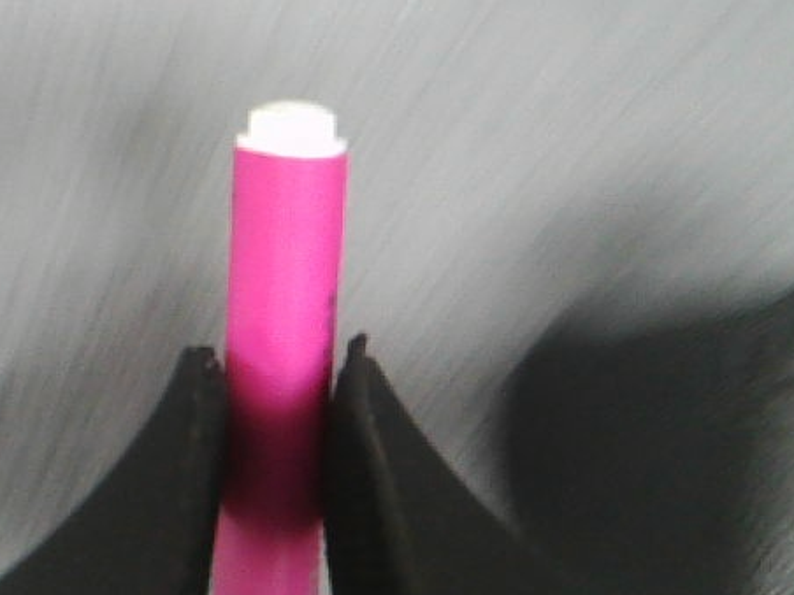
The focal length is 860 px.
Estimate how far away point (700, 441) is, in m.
0.152
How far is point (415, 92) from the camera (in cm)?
23.2
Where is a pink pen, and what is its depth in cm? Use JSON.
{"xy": [290, 155], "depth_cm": 10.0}
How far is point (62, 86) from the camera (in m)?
0.205
